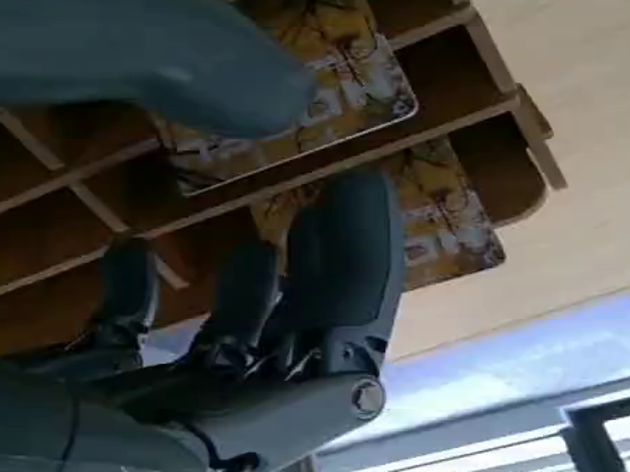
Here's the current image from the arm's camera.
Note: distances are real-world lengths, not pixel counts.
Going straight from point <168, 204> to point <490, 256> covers 9 cm.
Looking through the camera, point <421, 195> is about 17 cm away.
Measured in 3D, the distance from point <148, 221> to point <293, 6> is 7 cm.
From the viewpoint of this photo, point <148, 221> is 17 cm away.
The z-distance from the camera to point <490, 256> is 17 cm.
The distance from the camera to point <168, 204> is 17 cm.
